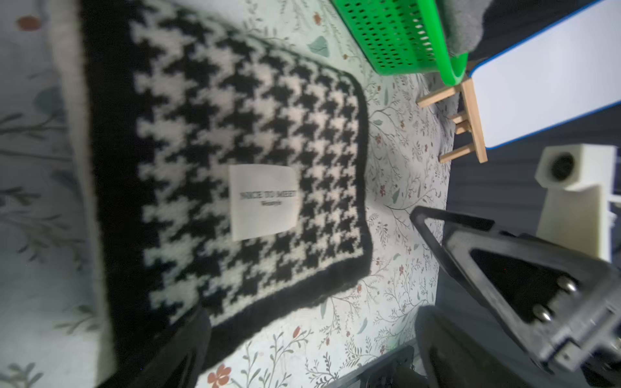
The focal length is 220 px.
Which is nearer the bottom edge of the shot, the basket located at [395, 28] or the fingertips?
The fingertips.
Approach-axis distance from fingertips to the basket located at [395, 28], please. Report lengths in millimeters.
Roughly 211 millimeters.
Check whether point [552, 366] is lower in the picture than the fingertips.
Yes.
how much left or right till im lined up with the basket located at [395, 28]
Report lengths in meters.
0.089 meters right.
